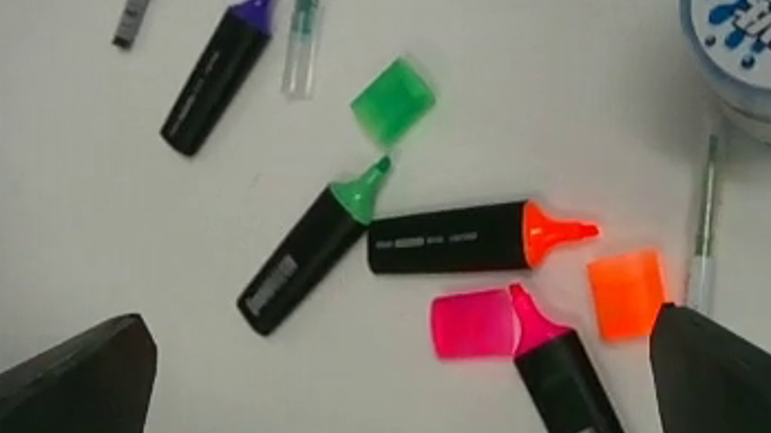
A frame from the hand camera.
1 cm of clearance, enough for the orange marker?
no

How far does the orange marker lie from the point of view of this shot?
34.8 cm

